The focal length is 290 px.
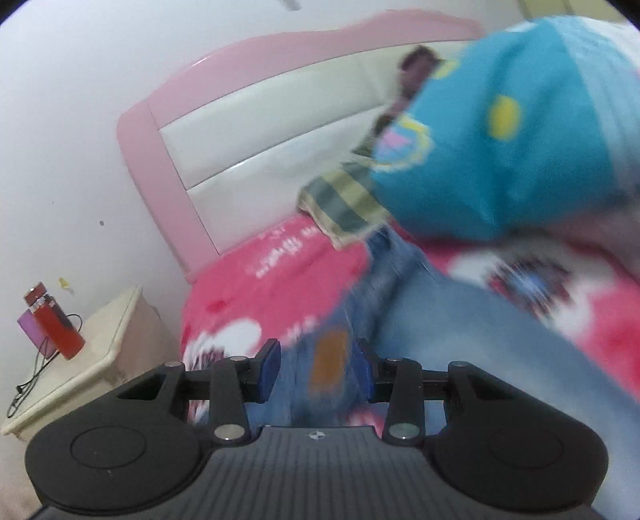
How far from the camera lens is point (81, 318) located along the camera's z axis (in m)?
0.81

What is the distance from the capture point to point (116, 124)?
0.65m

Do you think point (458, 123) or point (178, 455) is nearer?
point (178, 455)

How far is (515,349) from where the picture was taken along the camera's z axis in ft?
0.80

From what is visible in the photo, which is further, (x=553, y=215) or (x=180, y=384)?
(x=553, y=215)

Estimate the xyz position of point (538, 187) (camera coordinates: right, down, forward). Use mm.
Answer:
(251, -101, 260)

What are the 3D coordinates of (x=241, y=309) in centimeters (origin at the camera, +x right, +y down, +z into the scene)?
(-13.1, 5.9, 52.3)

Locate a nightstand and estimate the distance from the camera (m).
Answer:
(100, 352), 0.531 m

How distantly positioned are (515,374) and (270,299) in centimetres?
40.5

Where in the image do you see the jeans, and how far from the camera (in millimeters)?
[420, 320], 336 millimeters

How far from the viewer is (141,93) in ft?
2.11

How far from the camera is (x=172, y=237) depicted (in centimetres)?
75.0

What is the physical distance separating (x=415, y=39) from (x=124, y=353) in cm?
128.9

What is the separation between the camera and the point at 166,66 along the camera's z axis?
25.03 inches

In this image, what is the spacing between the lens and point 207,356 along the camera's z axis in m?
0.46

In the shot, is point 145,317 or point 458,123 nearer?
point 458,123

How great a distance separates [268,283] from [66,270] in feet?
2.52

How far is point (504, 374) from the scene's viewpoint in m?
0.23

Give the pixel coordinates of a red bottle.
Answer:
[56,328]

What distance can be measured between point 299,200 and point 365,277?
410 millimetres
